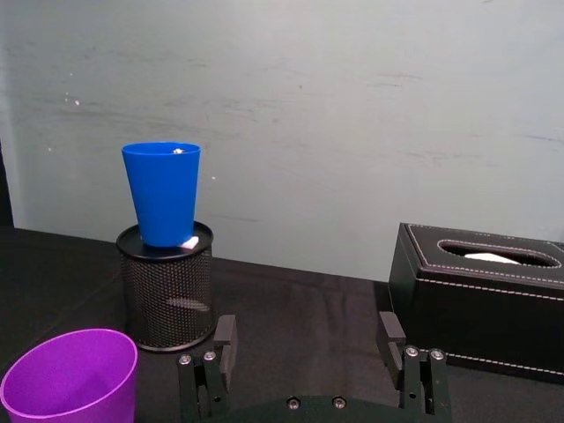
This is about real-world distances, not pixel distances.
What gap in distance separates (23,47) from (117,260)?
619mm

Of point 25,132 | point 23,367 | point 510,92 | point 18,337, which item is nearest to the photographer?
point 23,367

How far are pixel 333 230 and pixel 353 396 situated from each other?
20.13 inches

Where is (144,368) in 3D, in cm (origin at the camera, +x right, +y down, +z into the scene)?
(-11.6, 13.3, 29.2)

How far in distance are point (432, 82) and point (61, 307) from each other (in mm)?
693

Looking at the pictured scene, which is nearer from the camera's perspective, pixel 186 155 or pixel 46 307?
pixel 186 155

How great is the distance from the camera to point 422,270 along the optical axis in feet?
0.98

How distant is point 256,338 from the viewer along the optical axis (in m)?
0.34

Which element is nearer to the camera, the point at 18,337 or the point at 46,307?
the point at 18,337

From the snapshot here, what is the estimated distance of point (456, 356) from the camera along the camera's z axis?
0.31 metres

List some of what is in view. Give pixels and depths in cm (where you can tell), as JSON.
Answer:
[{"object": "black wire-mesh holder", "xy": [166, 295]}, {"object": "blue cup", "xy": [161, 194], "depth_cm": 27.2}, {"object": "purple cup", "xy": [71, 383], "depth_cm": 21.1}, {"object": "black tissue box", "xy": [479, 295], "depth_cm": 29.2}]

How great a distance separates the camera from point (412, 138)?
2.276ft

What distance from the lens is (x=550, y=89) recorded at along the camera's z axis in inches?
24.93

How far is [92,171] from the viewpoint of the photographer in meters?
0.82

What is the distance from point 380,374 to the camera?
30.6 centimetres

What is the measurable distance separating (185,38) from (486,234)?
64.9cm

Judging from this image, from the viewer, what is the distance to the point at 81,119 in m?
0.79

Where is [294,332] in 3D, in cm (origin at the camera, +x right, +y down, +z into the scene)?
(1.4, 12.3, 35.2)
